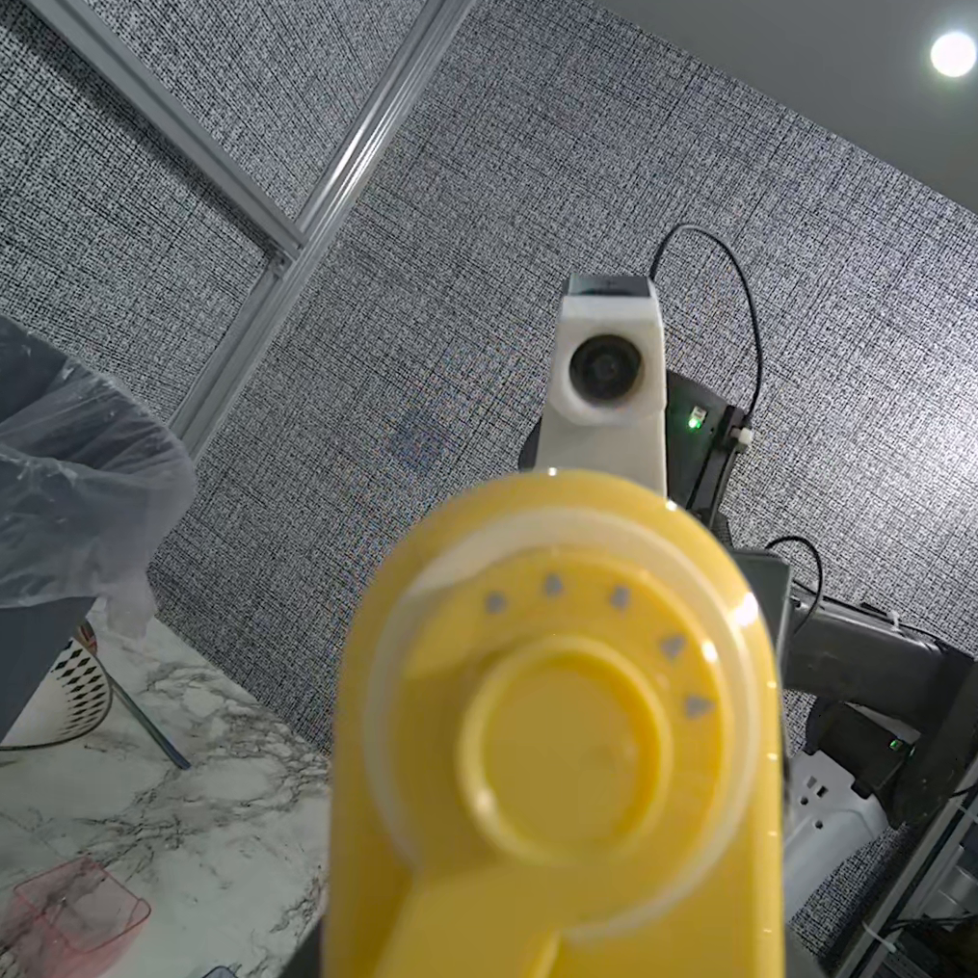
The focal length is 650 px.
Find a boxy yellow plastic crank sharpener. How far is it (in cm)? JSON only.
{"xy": [564, 778], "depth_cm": 6.2}
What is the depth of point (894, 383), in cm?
74.1
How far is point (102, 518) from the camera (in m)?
0.230
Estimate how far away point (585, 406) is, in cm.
19.4
